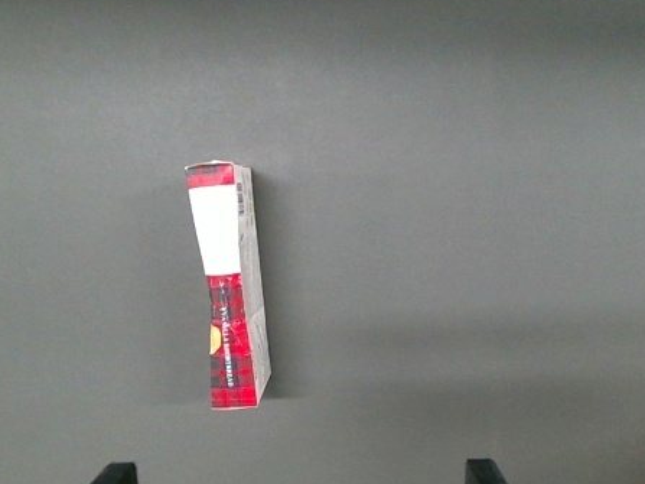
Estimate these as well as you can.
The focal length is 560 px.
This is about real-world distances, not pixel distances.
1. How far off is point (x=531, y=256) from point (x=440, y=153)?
Roughly 130 millimetres.
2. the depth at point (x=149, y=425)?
Depth: 554 millimetres.
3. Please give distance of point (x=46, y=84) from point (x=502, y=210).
Looks like 429 millimetres.
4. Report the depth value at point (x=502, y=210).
Roughly 520 millimetres.
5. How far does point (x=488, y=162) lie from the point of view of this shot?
Its depth is about 515 millimetres.
